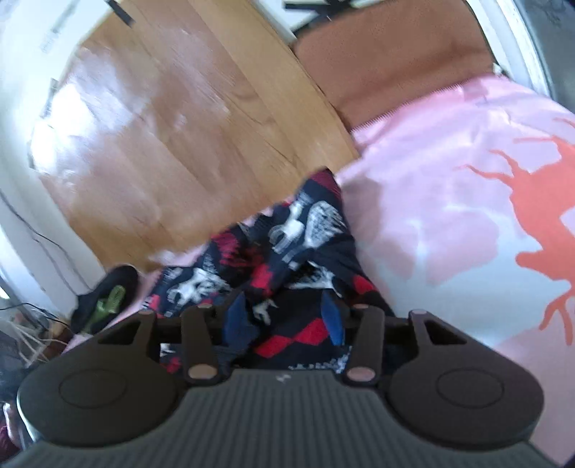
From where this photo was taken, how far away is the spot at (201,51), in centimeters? About 39.5 cm
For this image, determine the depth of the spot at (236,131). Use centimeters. About 47.4 cm
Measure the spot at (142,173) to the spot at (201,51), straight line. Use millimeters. About 342 mm
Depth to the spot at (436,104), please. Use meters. About 0.319 m
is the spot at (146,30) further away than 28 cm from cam Yes
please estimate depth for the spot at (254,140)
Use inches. About 18.6 in
